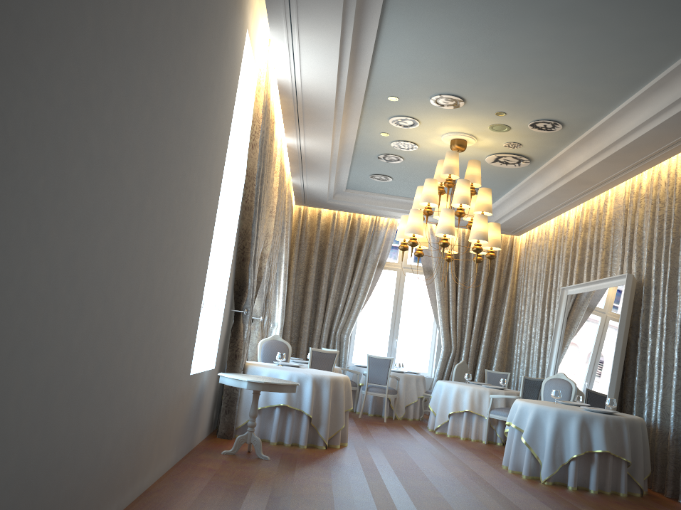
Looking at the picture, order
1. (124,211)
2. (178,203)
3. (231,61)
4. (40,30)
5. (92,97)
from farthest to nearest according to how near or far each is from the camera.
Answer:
(231,61) > (178,203) > (124,211) > (92,97) > (40,30)

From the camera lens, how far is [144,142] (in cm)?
341

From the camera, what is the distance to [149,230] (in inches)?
147

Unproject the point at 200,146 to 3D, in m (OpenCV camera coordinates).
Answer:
(-1.05, -0.81, 4.75)

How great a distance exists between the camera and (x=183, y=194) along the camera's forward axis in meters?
4.42

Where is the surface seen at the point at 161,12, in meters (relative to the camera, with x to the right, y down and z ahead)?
(-0.96, -1.30, 3.39)

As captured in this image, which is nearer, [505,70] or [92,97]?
[92,97]

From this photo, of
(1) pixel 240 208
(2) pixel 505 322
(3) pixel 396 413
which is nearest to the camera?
(1) pixel 240 208

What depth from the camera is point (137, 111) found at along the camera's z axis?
10.6 feet

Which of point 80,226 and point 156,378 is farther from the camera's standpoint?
point 156,378

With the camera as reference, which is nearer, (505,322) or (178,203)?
(178,203)

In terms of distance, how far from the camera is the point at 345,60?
656 cm

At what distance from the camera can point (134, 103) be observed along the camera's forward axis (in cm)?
315

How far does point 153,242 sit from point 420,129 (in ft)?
18.8

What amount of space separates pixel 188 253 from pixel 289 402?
2.92m

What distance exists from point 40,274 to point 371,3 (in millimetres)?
4304

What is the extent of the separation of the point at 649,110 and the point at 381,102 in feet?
10.2

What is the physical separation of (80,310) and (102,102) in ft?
3.02

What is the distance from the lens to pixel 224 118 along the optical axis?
553 centimetres

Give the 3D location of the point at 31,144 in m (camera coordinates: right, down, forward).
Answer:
(-1.06, -0.38, 2.17)

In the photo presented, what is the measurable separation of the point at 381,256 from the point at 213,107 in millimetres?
9072

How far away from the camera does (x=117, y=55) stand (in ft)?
9.34

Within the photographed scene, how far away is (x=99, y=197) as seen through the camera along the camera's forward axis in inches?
113
